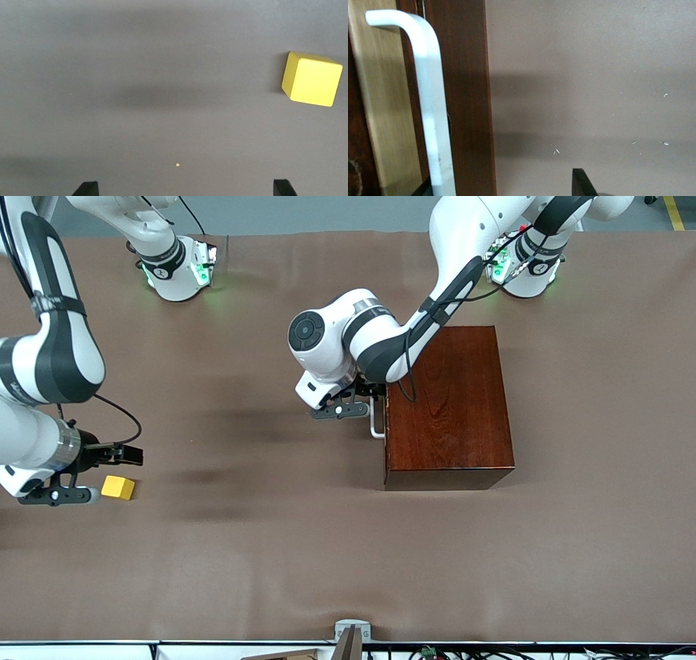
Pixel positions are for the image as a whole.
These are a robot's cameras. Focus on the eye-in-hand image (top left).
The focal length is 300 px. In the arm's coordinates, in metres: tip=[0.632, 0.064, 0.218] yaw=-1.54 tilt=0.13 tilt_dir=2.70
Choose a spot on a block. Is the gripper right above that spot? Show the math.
Block: at (310, 78)
Spot straight below the gripper: (206, 84)
Offset right in the picture ≈ 0.117 m
Offset up in the picture ≈ 0.019 m
Picture right, in the arm's axes = (cos(yaw), sin(yaw)) = (cos(-1.54), sin(-1.54)) = (0.031, -1.000)
Picture up, in the arm's axes = (-sin(yaw), cos(yaw)) = (1.000, 0.031)
Move = offset right × picture right + offset up × picture up = 0.117 × (0.031, -1.000) + 0.019 × (1.000, 0.031) = (0.023, -0.116) m
Target = tip + move = (0.632, 0.064) + (0.023, -0.116) = (0.655, -0.052) m
Distance to move = √(0.023² + (-0.116)²) = 0.118 m
Lined up (within 0.02 m)? 0.118 ≥ 0.02, so no
